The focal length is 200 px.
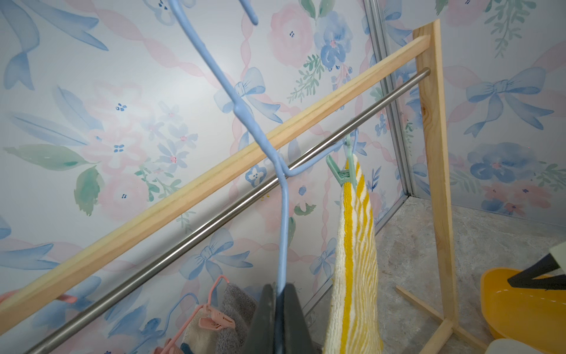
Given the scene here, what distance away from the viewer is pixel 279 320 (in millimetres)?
76

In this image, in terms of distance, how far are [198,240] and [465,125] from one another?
0.836m

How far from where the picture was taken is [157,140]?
424 millimetres

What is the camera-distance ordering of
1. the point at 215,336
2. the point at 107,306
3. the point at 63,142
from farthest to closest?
1. the point at 63,142
2. the point at 215,336
3. the point at 107,306

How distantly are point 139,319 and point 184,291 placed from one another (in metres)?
0.099

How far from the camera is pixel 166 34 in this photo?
41.0 cm

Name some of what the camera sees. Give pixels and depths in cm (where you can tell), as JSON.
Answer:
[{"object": "light green clothespin", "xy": [340, 173]}, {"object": "blue hanger", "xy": [283, 221]}, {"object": "pink clothespin", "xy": [214, 321], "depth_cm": 29.6}]

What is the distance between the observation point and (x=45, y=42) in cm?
32.9

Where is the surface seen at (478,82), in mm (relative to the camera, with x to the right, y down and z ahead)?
(559, -256, 553)

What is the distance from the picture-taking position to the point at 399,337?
0.501 metres

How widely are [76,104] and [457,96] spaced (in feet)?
3.121

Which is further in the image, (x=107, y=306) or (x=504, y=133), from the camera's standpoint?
(x=504, y=133)

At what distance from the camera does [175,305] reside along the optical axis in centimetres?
48.3

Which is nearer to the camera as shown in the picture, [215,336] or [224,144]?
[215,336]

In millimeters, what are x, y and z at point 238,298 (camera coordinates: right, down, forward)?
(-67, 187, 334)

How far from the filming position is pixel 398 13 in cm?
60.6

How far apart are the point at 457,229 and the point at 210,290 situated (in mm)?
805

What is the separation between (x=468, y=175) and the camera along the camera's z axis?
705 millimetres
